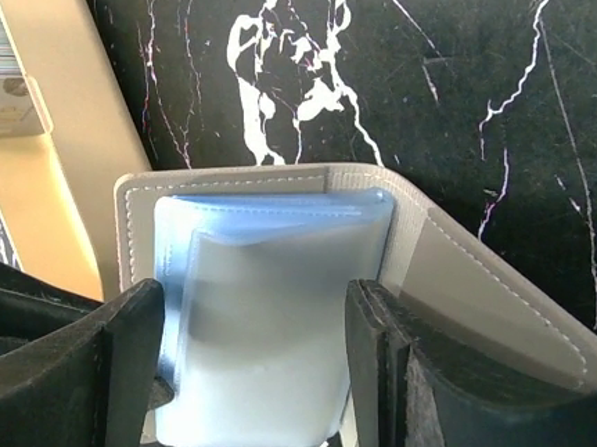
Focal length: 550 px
The separation between the fingertips and the card holder near <256, 270> measures 0.8 cm.
